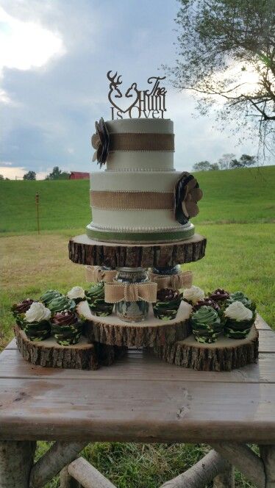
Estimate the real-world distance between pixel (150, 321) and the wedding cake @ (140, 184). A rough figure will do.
1 foot.
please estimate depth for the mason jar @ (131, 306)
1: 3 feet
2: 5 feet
2
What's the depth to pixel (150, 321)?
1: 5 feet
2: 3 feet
1
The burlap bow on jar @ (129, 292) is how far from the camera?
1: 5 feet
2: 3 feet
1
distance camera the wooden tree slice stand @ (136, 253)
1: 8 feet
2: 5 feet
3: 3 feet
2
